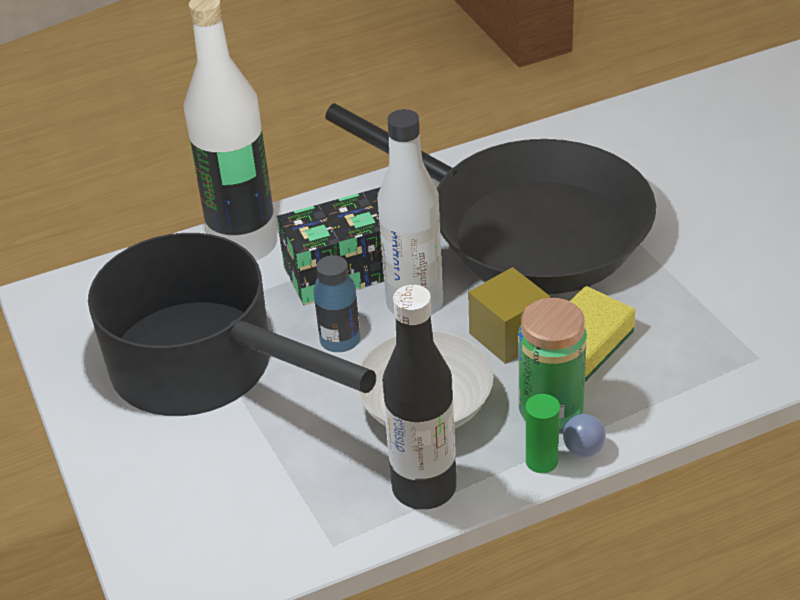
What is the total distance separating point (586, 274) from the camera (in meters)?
1.475

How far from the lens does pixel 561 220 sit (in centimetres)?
159.6

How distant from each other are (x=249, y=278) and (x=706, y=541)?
3.915ft

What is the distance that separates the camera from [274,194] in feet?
10.263

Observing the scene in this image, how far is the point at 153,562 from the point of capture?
50.30 inches

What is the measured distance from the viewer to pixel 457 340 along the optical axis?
1412 millimetres

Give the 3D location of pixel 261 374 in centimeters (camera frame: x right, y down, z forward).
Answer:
(-13.8, 7.4, 144.2)

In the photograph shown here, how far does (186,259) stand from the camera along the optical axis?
1489 millimetres

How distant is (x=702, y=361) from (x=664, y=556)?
0.999m

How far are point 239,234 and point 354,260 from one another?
13.5 centimetres

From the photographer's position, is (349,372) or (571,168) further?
(571,168)

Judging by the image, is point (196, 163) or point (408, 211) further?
point (196, 163)

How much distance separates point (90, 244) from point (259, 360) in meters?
1.694

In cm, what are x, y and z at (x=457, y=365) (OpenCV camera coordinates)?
(5.6, 6.4, 141.6)

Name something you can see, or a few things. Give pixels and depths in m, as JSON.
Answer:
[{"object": "bottle", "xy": [409, 215], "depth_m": 1.403}, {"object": "cube", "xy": [501, 312], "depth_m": 1.411}]

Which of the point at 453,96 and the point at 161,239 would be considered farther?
the point at 453,96

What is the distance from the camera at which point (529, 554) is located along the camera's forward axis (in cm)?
236.8

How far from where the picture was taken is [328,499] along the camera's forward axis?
132.0 centimetres
